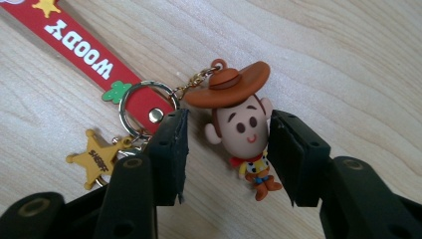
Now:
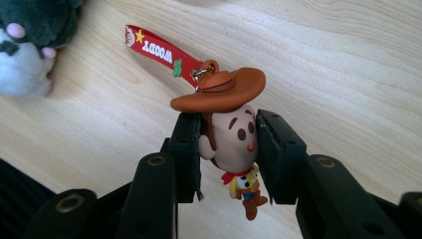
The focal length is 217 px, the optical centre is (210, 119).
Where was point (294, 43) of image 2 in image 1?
[240, 30]
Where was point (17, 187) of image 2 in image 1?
out of view
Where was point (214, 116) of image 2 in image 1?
moved
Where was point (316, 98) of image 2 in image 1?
hidden
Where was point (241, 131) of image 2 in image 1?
moved
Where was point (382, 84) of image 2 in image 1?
[353, 107]
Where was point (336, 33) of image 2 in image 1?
[301, 25]
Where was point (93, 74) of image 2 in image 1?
out of view
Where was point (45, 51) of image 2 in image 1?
out of view
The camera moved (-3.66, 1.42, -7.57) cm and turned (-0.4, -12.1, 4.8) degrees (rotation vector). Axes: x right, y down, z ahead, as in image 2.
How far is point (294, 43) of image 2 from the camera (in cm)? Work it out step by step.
Same point in image 1: (240, 30)
Lens distortion: small
Without the rotation = (240, 30) rotated by (0.4, 12.1, -4.8) degrees = (281, 19)
Shift in y = 19 - 43 = -24 px
Pixels from centre = 19 - 119 = -100 px
Depth = (focal length * move down - pixels from centre * move ahead) / shift = (217 * 1.42 - (-100) * (-7.57)) / (-24) = (308.14 - 757) / (-24) = -448.86 / (-24) = 18.7 cm
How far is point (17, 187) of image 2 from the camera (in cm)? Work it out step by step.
Same point in image 1: out of view, so can't triangulate
Estimated depth ≈ 22.0 cm
